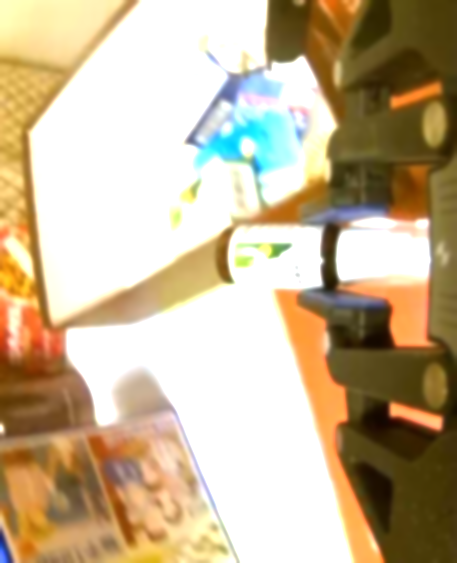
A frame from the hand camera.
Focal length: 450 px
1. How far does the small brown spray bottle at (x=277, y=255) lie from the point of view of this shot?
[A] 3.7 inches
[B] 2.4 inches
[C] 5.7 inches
[C]
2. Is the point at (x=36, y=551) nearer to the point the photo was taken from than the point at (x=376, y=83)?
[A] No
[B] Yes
[A]
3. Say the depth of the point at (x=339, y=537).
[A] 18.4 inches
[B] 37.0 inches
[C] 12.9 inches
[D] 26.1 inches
[C]
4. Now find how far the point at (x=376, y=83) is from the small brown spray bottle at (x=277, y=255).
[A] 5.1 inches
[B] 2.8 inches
[B]
